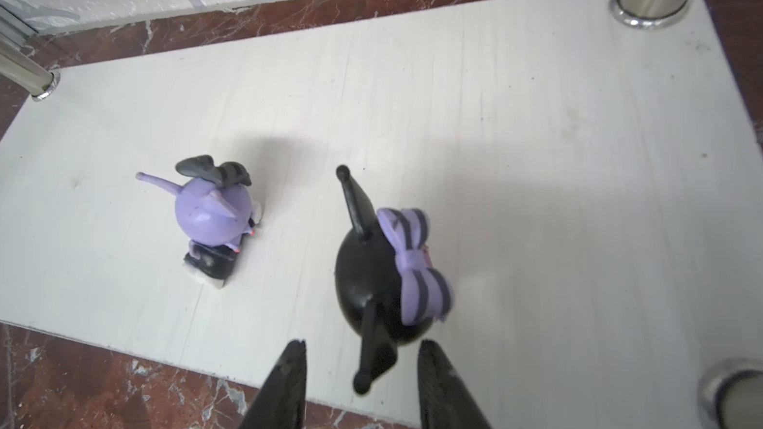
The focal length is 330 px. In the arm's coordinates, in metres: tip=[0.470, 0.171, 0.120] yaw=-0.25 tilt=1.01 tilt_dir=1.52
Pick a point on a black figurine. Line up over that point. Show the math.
Black figurine: pixel (361, 273)
Where the gripper would land: (393, 358)
Gap right in the image ≈ 0.004 m
Gap up in the image ≈ 0.020 m
Image right, in the arm's axes = (cos(yaw), sin(yaw)) = (cos(-0.25), sin(-0.25)) = (0.969, -0.247)
Image up, in the arm's axes = (-sin(yaw), cos(yaw)) = (0.247, 0.969)
Move = gap right × image right + gap up × image up = 0.004 × (0.969, -0.247) + 0.020 × (0.247, 0.969) = (0.009, 0.018) m
New position = tip + move = (0.470, 0.171) + (0.009, 0.018) = (0.479, 0.189) m
Distance to move = √(0.009² + 0.018²) = 0.02012 m
Lined up to begin with (within 0.02 m)? 0.02012 ≥ 0.02, so no
